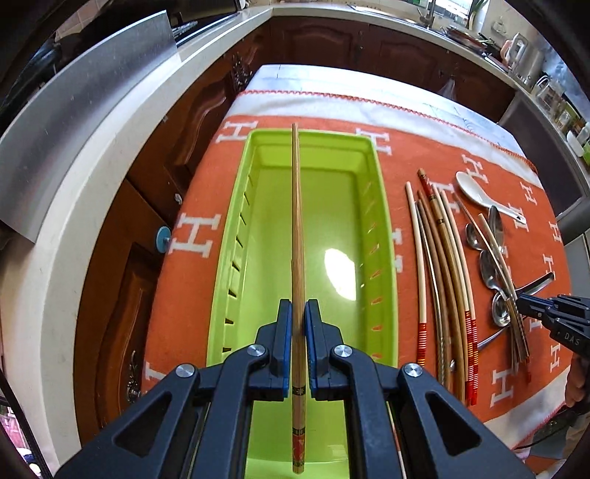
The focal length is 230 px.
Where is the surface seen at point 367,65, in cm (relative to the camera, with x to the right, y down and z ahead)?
(28.8, -72.7, 63.4)

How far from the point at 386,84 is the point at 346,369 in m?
0.49

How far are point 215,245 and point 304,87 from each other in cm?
30.5

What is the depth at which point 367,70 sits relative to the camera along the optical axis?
65.7cm

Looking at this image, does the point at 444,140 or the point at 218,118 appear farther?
the point at 218,118

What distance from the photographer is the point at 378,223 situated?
0.17 metres

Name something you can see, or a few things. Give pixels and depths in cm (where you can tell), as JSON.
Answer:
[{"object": "kitchen counter", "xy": [121, 147], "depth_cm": 14.6}, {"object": "spoons", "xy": [486, 268], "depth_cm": 18.2}, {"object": "brown wooden chopstick", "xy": [297, 220]}, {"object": "empty lime-green tray", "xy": [383, 235], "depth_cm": 16.0}]

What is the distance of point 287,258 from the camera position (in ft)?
0.63

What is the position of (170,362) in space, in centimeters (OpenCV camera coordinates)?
(-10.6, 9.6, 15.7)

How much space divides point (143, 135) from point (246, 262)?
0.560 ft

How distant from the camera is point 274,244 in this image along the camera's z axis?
197 millimetres

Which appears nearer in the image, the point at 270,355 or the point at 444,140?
the point at 270,355

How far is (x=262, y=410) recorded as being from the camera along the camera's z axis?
0.475ft

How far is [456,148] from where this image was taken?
0.858 feet

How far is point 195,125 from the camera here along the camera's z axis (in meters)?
0.31

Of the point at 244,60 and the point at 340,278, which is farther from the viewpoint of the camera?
the point at 244,60

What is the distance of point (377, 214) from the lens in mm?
172
